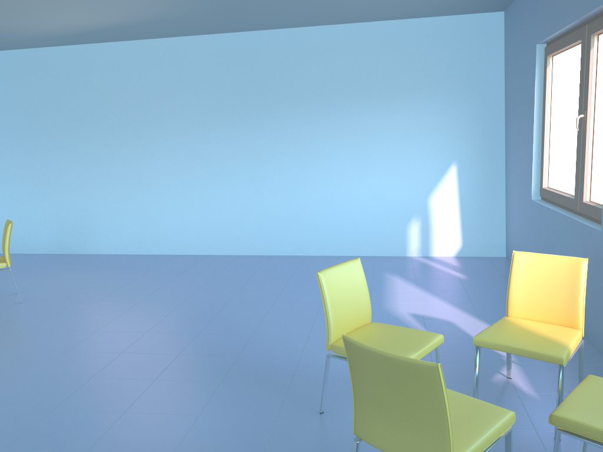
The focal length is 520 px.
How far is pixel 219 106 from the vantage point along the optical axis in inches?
231

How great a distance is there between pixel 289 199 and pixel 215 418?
3539 millimetres

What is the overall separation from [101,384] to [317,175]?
3.41m

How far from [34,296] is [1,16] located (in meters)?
2.53

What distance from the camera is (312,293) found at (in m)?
4.44

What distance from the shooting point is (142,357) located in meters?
3.27

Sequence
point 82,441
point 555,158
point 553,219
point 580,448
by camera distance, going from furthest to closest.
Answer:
point 555,158 > point 553,219 > point 82,441 > point 580,448

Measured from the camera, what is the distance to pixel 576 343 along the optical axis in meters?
2.33

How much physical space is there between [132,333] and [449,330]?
86.3 inches

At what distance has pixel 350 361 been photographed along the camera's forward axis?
166 cm

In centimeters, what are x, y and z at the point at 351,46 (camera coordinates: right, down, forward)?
(53, -193, 561)

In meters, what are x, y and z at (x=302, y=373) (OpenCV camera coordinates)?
(0.01, 0.84, 2.96)

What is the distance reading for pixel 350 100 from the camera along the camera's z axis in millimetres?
5633

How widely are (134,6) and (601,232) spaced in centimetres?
402

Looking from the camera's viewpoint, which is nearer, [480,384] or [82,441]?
[82,441]

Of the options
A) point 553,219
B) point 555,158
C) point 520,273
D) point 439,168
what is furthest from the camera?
point 439,168

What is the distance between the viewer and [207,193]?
6.02 metres

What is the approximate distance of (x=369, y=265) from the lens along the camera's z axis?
532 cm

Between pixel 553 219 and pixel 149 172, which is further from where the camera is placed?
pixel 149 172

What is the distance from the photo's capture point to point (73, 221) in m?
6.46

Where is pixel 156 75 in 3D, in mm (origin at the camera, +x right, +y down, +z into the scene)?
(-1663, -1730, 5982)

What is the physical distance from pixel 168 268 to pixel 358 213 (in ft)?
7.01
